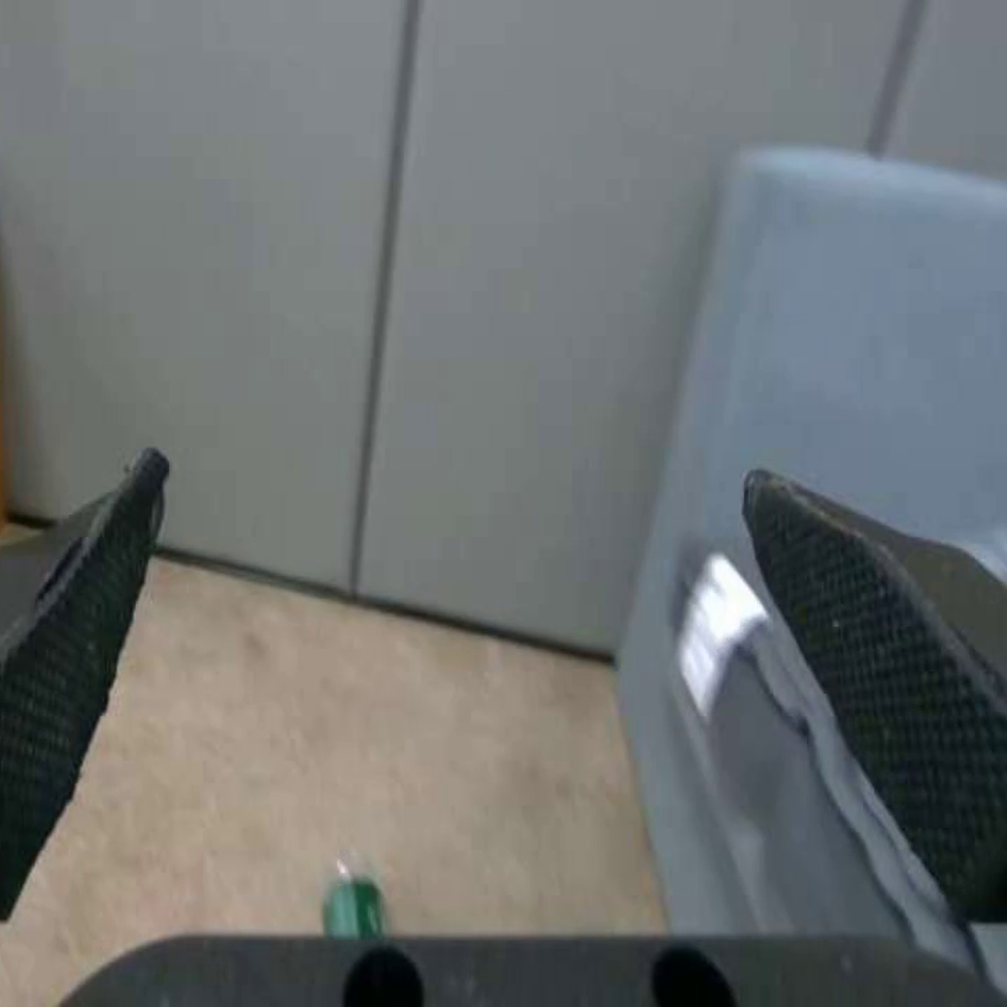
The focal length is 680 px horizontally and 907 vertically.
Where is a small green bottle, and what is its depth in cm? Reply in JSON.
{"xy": [354, 905], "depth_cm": 58.9}
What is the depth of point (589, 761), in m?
0.87
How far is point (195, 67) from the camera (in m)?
0.86
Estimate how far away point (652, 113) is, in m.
0.81
